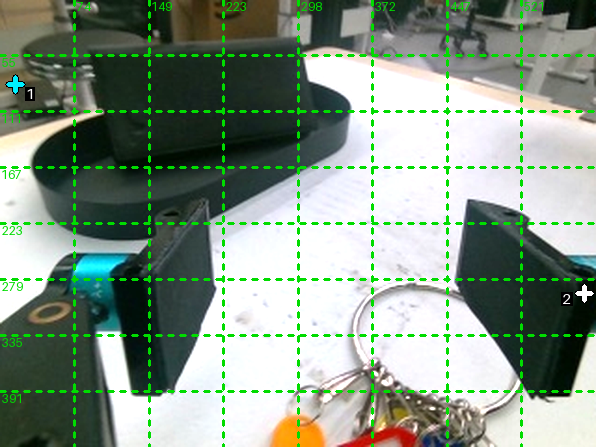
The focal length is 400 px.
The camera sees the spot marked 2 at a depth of 0.068 m.
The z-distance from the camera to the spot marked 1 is 2.012 m.
